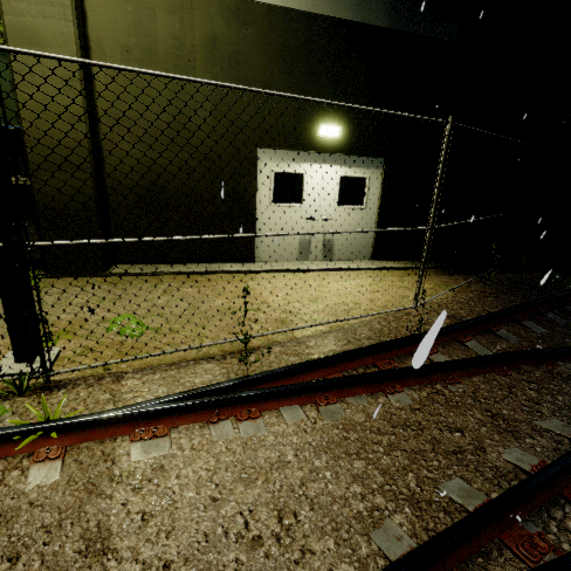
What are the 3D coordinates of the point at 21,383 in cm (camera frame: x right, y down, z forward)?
(-252, 95, 376)

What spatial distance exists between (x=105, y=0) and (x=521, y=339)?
337 inches

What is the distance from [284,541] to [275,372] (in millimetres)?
1622

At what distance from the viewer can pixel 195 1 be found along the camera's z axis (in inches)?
269

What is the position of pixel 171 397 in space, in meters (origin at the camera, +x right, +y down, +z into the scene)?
(-1.00, 1.00, 3.38)

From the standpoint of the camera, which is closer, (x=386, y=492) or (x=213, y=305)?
(x=386, y=492)

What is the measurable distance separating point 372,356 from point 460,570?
2394 millimetres

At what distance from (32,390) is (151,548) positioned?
243 cm

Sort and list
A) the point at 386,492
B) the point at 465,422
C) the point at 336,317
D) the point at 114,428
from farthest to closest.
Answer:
the point at 336,317 → the point at 465,422 → the point at 114,428 → the point at 386,492

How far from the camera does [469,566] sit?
7.22 ft

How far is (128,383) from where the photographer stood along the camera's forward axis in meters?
4.03

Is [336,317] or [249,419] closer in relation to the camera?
[249,419]

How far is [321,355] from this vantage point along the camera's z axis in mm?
4631

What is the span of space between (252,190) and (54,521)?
6.73m

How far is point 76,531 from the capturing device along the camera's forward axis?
241 cm

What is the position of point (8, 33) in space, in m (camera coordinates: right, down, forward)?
(-4.15, -3.80, 6.02)

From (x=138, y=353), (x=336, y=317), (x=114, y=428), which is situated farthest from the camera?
(x=336, y=317)

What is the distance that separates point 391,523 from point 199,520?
4.25 ft

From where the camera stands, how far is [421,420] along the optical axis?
11.5 ft

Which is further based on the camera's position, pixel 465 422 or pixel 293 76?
pixel 293 76

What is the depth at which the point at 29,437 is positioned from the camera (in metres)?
2.98

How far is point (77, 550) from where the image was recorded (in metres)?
2.31

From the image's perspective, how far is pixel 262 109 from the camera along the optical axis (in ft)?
25.2
